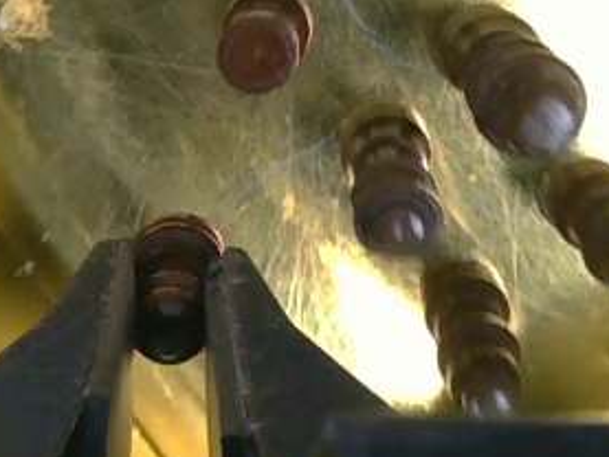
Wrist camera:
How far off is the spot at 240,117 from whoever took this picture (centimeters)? 19.0 cm
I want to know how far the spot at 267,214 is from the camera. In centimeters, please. 19.8 cm
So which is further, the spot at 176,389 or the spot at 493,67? The spot at 176,389
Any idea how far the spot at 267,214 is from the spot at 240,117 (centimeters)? 2.1 cm
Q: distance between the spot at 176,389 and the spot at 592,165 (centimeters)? 9.8 cm
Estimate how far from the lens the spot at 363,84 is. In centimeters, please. 18.8 cm
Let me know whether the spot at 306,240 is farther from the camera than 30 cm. No
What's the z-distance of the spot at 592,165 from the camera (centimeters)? 18.9 cm
